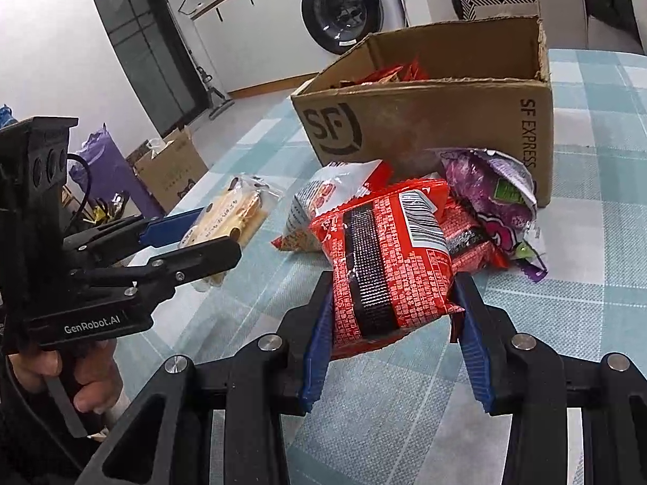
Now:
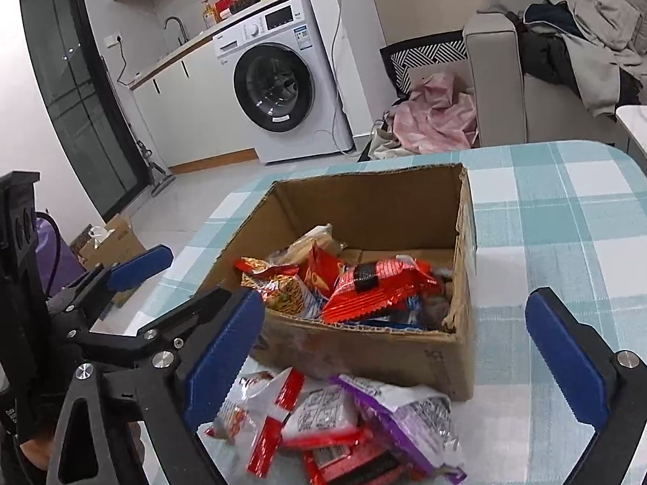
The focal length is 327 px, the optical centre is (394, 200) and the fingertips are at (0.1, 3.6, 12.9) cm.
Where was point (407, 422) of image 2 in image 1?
[504, 169]
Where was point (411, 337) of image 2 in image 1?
[510, 84]
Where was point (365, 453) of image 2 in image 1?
[452, 228]
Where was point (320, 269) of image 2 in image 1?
[412, 77]
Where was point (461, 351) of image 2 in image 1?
[551, 106]
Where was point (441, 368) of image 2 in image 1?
[531, 133]
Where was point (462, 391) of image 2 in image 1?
[542, 190]
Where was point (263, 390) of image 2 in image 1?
[352, 171]
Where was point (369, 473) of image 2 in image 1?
[455, 247]
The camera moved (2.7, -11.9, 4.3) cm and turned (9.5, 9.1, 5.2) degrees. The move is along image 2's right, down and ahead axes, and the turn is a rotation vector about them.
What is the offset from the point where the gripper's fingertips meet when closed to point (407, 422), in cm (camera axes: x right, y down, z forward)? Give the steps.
Same point in image 1: (504, 169)
Lens distortion: too large to triangulate
Depth: about 15.6 cm
Right of the camera: about 0.8 cm
Down from the camera: about 12.7 cm
From the fingertips = (right, down, depth) - fingertips = (0.8, 12.7, 15.6) - (0.1, 3.6, 12.9) = (0.7, 9.1, 2.7) cm
Between the fingers? no
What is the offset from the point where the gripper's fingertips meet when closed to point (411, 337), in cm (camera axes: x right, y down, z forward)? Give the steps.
Same point in image 1: (510, 84)
Lens distortion: too large to triangulate
Depth: about 16.5 cm
Right of the camera: about 0.9 cm
Down from the camera: about 7.4 cm
From the fingertips = (right, down, depth) - fingertips = (0.9, 7.4, 16.5) - (0.1, 3.6, 12.9) = (0.8, 3.8, 3.6) cm
Between the fingers? no
